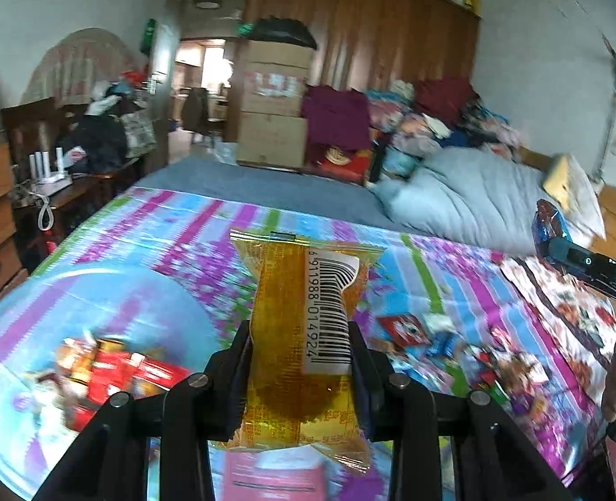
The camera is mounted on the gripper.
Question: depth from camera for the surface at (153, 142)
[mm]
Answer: The camera is 1775 mm from the surface at (153, 142).

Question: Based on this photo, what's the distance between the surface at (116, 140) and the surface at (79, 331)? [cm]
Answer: Somewhere around 159.1 cm.

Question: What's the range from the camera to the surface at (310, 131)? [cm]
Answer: 158.3 cm.

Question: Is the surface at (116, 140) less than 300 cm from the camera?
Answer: yes

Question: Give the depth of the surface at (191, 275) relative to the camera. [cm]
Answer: 54.6 cm, roughly.

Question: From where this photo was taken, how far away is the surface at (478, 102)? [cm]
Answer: I'd say 150.8 cm.

